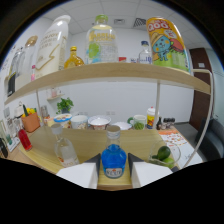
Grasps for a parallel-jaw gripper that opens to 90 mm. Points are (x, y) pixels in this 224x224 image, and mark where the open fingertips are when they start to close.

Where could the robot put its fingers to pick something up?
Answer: [[100, 149], [126, 148]]

